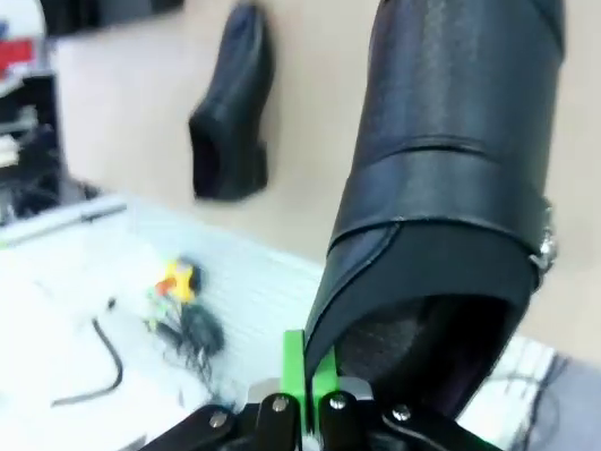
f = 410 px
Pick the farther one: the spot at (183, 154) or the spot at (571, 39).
The spot at (183, 154)
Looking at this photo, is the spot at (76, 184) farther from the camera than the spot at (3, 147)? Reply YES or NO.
YES
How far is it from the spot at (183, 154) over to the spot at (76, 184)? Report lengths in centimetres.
268.0cm
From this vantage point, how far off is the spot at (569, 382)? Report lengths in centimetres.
115.2cm
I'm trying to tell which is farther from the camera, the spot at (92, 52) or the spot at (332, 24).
The spot at (92, 52)
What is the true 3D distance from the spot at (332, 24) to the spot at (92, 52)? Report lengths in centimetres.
59.6cm
